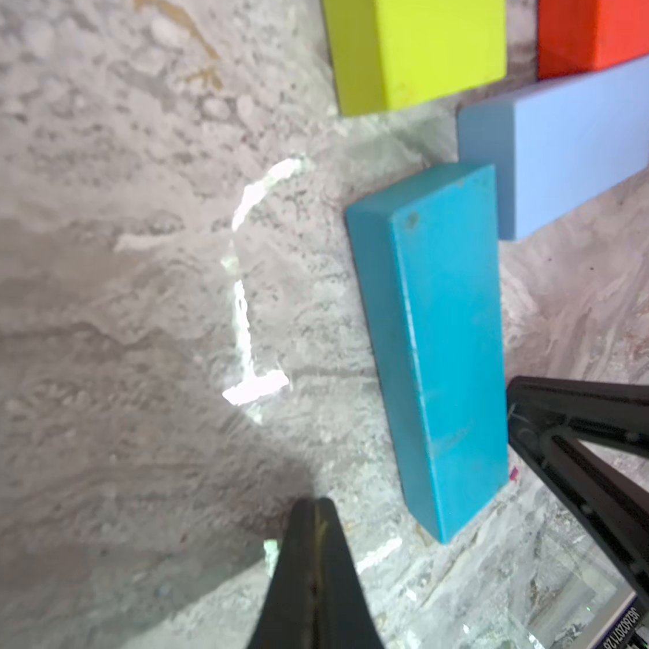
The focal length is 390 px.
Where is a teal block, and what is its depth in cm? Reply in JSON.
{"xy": [424, 245], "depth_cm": 7.4}
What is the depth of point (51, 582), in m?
0.07
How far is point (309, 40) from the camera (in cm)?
6.8
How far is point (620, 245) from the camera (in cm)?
14.8
